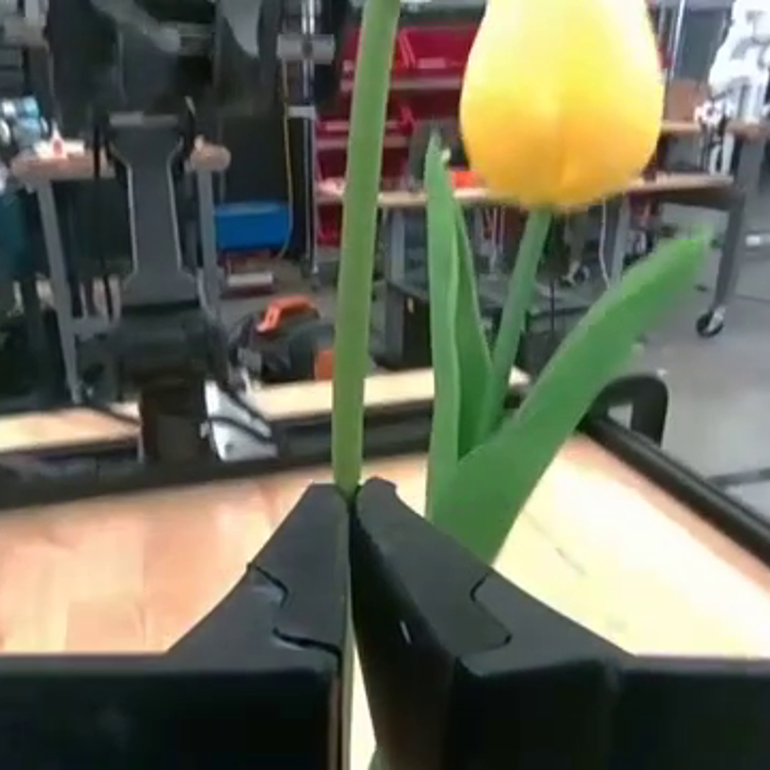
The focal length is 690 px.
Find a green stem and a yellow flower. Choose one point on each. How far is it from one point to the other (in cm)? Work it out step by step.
Green stem: pixel (377, 63), depth ≈ 9.3 cm
Yellow flower: pixel (563, 88), depth ≈ 10.9 cm
Difference across the image ≈ 3.2 cm
Depth difference = 10.9 - 9.3 = 1.6 cm
Straight-line distance = √(difference across the image² + depth difference²) = √(3.2² + 1.6²) = 3.6 cm
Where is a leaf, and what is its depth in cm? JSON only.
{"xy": [478, 505], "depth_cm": 12.7}
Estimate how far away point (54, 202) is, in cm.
234.7
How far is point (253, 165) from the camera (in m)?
3.63
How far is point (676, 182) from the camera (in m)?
3.07
